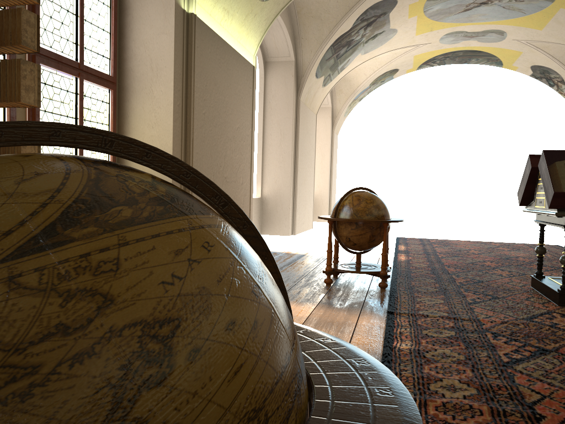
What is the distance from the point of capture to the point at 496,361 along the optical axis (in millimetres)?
3935

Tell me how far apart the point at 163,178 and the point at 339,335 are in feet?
12.6

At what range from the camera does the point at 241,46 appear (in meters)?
9.57

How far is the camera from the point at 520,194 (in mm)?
7384

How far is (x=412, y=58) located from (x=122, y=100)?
54.5 ft

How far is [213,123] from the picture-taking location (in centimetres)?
835

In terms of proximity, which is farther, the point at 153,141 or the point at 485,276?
the point at 485,276

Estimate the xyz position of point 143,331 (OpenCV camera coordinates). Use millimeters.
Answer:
(-160, 126, 564)

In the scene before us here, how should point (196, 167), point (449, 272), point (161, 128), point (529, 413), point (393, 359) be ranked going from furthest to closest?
1. point (449, 272)
2. point (196, 167)
3. point (161, 128)
4. point (393, 359)
5. point (529, 413)

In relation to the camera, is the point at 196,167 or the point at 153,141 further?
the point at 196,167

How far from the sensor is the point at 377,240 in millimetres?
7096

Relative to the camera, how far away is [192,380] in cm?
58

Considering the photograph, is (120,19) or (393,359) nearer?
(393,359)

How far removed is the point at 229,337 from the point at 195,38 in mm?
7518

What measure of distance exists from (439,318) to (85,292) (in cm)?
516

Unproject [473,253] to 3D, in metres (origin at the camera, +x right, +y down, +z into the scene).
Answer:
(4.51, 0.74, 11.58)

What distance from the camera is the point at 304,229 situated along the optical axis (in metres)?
16.7

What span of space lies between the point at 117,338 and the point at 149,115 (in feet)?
23.1

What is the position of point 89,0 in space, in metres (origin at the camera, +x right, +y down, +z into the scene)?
(-2.57, -2.94, 6.51)

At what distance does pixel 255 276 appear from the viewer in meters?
0.78

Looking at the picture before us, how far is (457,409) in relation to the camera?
3.02 m

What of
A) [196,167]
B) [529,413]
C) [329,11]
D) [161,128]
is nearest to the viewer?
[529,413]

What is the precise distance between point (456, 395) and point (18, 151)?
3.20 m
